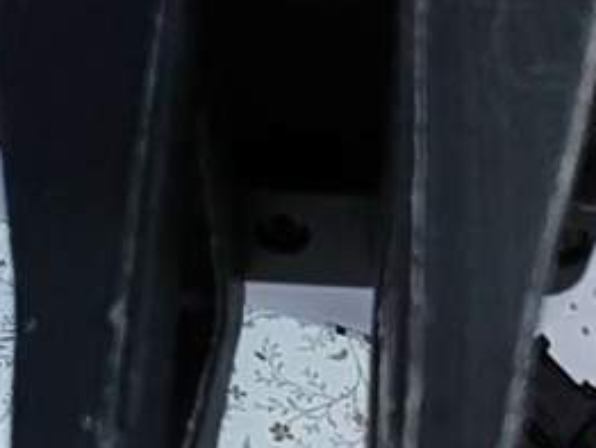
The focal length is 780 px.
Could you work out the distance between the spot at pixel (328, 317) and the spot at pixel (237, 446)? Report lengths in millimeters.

238

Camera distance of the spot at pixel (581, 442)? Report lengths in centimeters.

50.6

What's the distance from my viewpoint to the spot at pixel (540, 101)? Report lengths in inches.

2.2

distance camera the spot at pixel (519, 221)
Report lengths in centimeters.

5.3

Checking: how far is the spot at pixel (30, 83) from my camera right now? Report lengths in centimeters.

5.8

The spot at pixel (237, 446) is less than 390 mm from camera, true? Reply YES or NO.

NO

